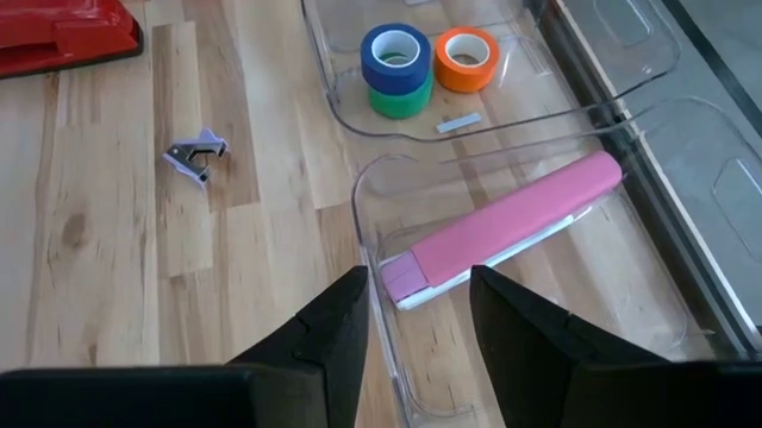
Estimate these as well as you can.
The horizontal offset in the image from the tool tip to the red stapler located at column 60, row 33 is 0.312m to the left.
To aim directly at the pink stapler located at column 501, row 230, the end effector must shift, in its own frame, down.
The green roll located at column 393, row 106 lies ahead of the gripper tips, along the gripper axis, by 0.272m.
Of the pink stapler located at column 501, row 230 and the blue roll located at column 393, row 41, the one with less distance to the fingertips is the pink stapler.
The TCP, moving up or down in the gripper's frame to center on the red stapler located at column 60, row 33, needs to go 0.088m up.
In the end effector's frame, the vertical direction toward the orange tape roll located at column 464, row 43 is up.
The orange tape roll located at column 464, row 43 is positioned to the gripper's right.
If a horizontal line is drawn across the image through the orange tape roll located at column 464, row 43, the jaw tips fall below it.
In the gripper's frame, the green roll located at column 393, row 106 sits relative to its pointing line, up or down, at 0.024m up.
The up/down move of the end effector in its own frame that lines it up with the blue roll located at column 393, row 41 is 0.080m up.
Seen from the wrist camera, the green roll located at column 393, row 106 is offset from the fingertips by 0.006m to the left.
